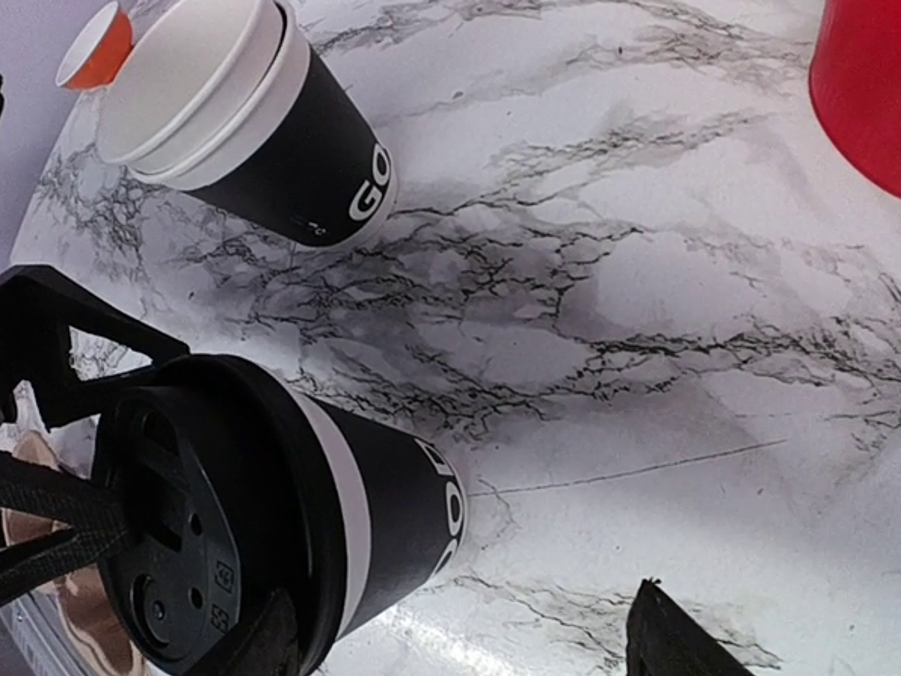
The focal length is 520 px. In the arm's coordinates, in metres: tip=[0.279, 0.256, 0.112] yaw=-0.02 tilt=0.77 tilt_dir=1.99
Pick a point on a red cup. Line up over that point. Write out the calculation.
Red cup: at (859, 68)
Where the gripper would land: (563, 549)
Error right in the picture ≈ 0.137 m
Error up in the picture ≈ 0.161 m
Picture right, in the arm's axes = (cos(yaw), sin(yaw)) = (cos(-0.02), sin(-0.02)) = (1.000, -0.020)
Picture up, in the arm's axes = (-sin(yaw), cos(yaw)) = (0.020, 1.000)
Move = error right × picture right + error up × picture up = 0.137 × (1.000, -0.020) + 0.161 × (0.020, 1.000) = (0.140, 0.158) m
New position = tip + move = (0.279, 0.256) + (0.140, 0.158) = (0.419, 0.414) m
Distance to move = √(0.140² + 0.158²) = 0.211 m
Already lined up (within 0.02 m)? 0.211 ≥ 0.02, so no
